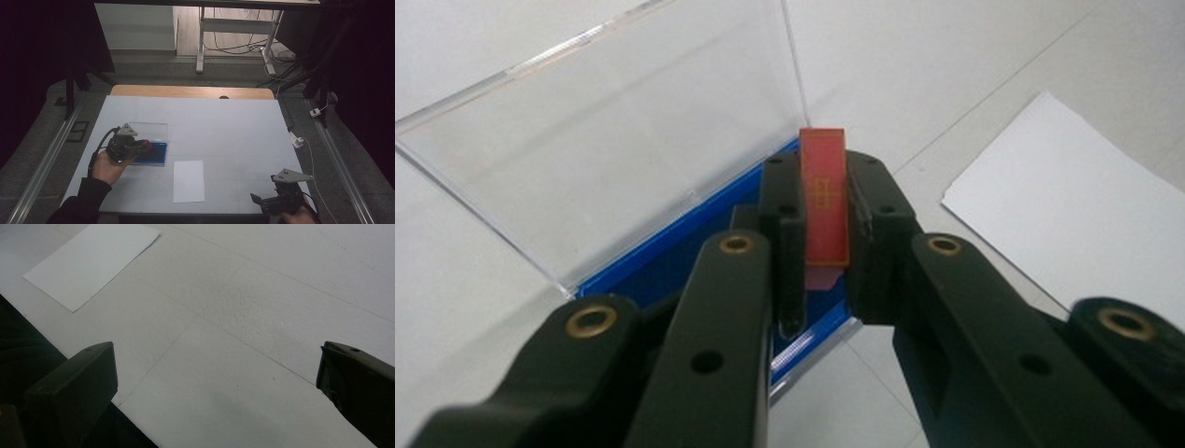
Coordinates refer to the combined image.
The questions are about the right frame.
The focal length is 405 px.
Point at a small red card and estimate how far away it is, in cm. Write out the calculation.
Position in the image: (824, 200)
Edges: (821, 129), (827, 287)
Span in pixels = sqrt((827 - 821)^2 + (287 - 129)^2) = 158 px
Actual span: about 4.3 cm
Distance from the camera = focal length * actual span / span in pixels = 405 * 4.3 / 158 = 11.0 cm
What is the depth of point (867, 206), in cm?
8.9
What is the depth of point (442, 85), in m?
0.227
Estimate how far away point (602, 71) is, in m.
0.235
